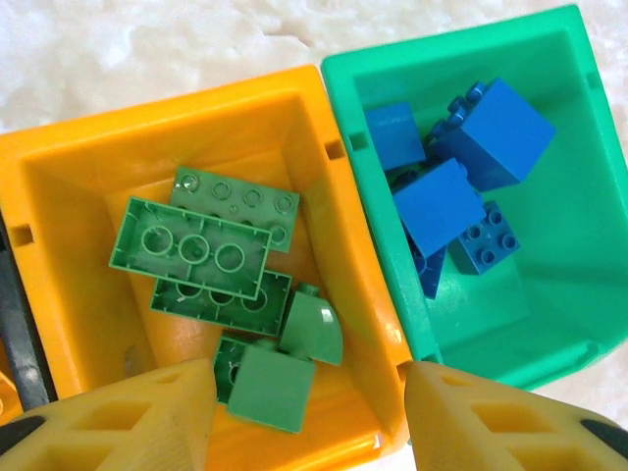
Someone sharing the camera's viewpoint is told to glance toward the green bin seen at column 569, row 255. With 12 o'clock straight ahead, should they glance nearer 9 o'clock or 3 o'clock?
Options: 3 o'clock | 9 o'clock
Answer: 3 o'clock
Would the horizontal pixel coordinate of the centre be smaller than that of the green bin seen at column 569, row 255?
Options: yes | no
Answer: yes
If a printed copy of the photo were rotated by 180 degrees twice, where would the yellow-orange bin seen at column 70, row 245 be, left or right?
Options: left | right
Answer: left
